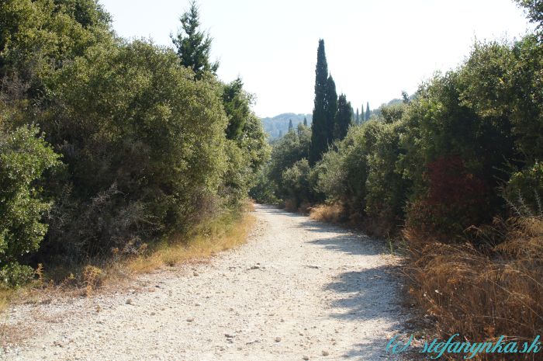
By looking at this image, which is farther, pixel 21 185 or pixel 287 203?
pixel 287 203

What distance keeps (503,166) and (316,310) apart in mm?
6296

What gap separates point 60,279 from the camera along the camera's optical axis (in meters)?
9.23

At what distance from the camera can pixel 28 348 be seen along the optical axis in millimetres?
5746

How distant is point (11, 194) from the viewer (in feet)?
26.7

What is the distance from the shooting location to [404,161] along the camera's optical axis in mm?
15133

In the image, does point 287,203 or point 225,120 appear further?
point 287,203

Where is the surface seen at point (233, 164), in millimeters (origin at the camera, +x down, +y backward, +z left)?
(-706, -17984, 1630)

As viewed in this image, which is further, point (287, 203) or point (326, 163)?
point (287, 203)

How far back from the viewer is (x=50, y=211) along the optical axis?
32.3 feet

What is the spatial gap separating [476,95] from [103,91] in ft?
31.0

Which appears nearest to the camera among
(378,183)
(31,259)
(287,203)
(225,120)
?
(31,259)

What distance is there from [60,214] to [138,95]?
3.92m

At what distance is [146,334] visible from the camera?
6352 mm

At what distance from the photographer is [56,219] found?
9969mm

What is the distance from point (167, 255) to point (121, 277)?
2.57 metres

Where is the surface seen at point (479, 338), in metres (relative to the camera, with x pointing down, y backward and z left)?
(1.83, -4.82, -2.42)

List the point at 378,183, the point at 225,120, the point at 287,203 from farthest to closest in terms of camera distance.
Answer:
the point at 287,203 → the point at 378,183 → the point at 225,120

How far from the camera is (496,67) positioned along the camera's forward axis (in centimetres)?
966

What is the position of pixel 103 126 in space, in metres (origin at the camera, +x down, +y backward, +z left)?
(-1.51, -11.55, 4.68)

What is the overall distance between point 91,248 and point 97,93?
4.13 m

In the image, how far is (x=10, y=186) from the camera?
26.6 feet

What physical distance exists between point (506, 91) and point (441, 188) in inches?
113
